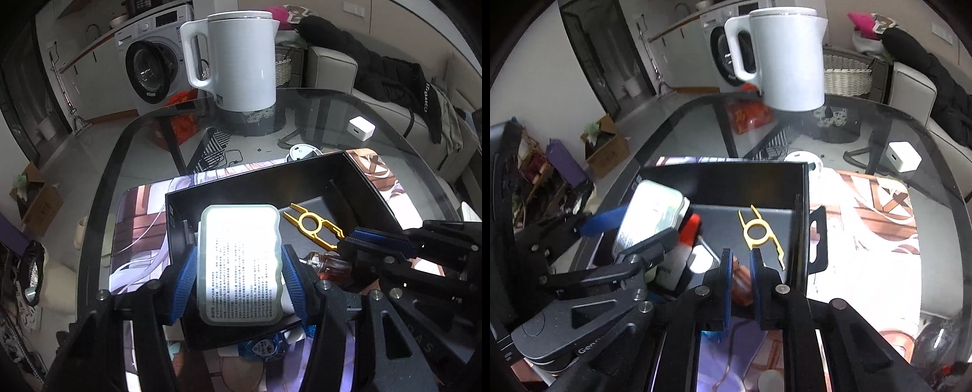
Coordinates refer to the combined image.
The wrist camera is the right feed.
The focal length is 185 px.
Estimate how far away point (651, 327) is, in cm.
5.8
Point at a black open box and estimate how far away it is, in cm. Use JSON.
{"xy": [719, 184], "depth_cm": 17.6}
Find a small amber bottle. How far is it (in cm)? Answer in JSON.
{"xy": [740, 284], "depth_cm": 14.6}
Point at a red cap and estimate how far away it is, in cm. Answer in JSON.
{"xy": [686, 241], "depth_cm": 18.2}
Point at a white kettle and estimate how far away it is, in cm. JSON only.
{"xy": [788, 60], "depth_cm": 24.1}
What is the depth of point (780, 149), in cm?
26.3
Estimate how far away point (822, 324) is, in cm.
6.2
